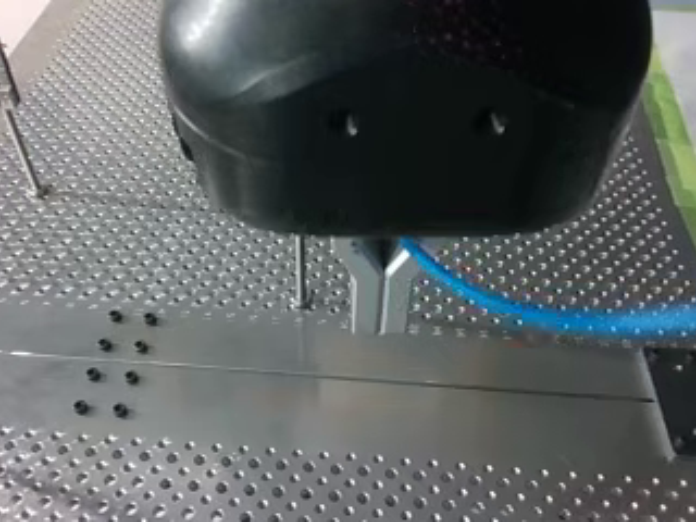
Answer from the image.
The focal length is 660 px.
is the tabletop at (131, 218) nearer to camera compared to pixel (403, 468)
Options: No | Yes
No
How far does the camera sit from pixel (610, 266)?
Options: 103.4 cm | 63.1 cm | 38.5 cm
63.1 cm
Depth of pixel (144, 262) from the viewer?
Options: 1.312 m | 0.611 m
0.611 m
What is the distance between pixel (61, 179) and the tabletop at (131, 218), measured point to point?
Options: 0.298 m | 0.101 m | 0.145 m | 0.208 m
0.101 m
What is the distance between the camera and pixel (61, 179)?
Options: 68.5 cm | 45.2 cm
68.5 cm
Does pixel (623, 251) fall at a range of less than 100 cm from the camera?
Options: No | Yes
Yes
